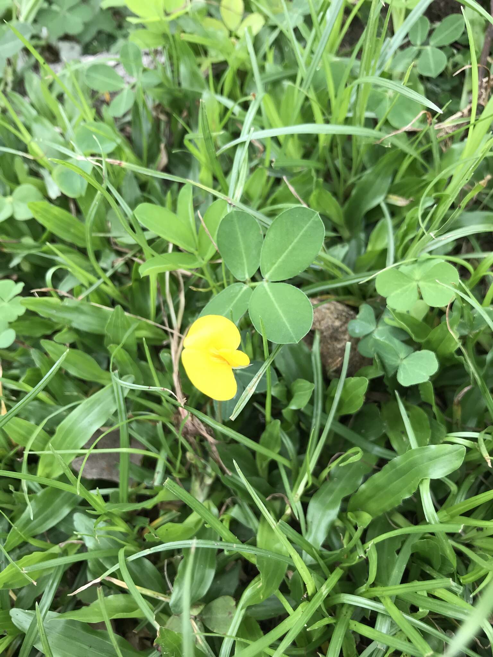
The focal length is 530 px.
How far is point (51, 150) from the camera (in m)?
0.18
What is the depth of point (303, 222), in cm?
11.8
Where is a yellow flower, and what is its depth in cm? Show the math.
Pixel: (213, 356)
Edge pixels: (209, 315), (217, 401)
Span in the image = sqrt((217 - 209)^2 + (401 - 315)^2) = 86 px
Physical span: about 1.8 cm
Depth = focal length * physical span / span in the image = 530 * 1.8 / 86 = 11.1 cm
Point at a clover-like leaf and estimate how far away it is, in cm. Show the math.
Pixel: (415, 280)
Edge pixels: (376, 290), (458, 277)
Span in the image = sqrt((458 - 376)^2 + (290 - 277)^2) = 83 px
Physical span: about 2.0 cm
Depth = focal length * physical span / span in the image = 530 * 2.0 / 83 = 12.8 cm
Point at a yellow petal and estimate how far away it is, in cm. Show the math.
Pixel: (212, 334)
Edge pixels: (186, 335), (239, 332)
Span in the image = sqrt((239 - 186)^2 + (335 - 332)^2) = 53 px
Physical span: about 1.1 cm
Depth = focal length * physical span / span in the image = 530 * 1.1 / 53 = 11.0 cm
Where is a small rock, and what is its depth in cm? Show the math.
Pixel: (335, 337)
Edge pixels: (323, 299), (348, 375)
Span in the image = sqrt((348 - 323)^2 + (375 - 299)^2) = 80 px
Physical span: about 2.2 cm
Depth = focal length * physical span / span in the image = 530 * 2.2 / 80 = 14.6 cm
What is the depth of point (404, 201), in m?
0.16
